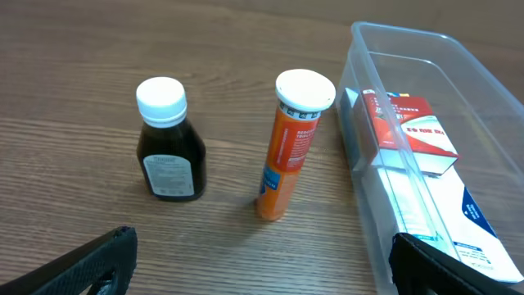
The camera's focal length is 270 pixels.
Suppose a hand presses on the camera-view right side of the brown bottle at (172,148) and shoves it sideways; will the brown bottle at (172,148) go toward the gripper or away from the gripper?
Away from the gripper
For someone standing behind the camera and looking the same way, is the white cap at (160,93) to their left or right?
Left
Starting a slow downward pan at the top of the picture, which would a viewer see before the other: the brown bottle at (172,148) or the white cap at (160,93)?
The white cap
